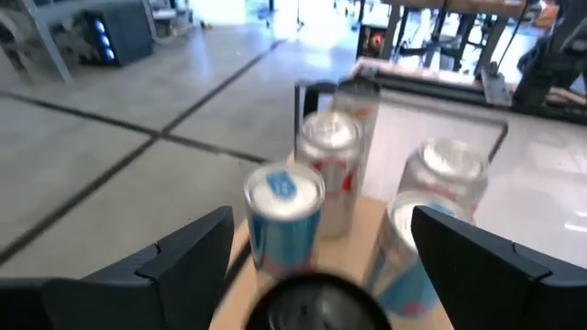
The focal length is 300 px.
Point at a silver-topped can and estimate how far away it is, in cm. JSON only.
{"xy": [328, 149], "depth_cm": 25.0}
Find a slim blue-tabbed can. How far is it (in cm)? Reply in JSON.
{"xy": [284, 186], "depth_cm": 19.5}
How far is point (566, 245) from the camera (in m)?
0.40
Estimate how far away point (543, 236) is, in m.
0.40
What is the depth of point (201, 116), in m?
2.05
